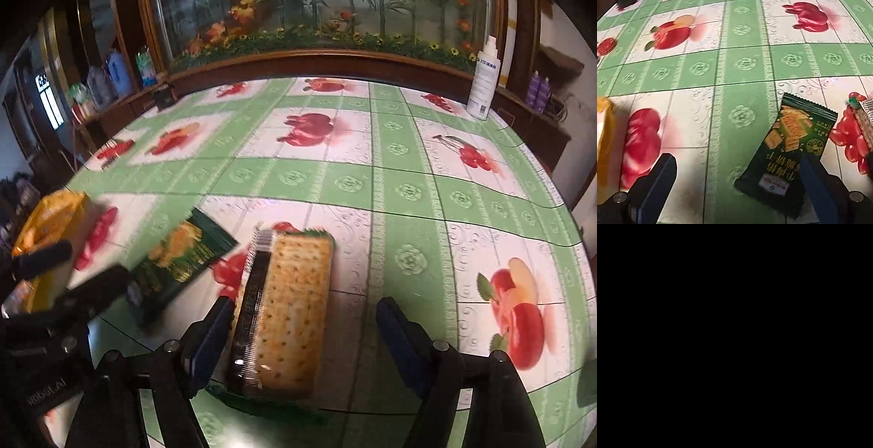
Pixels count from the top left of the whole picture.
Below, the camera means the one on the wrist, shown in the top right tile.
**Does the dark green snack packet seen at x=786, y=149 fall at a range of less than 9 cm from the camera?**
no

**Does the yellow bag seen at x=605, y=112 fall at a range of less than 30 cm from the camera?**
yes

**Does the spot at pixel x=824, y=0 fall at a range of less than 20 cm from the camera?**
no

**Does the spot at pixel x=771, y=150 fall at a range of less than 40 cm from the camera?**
yes

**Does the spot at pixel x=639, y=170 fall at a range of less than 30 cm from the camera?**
yes

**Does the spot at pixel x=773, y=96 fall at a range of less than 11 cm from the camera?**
no

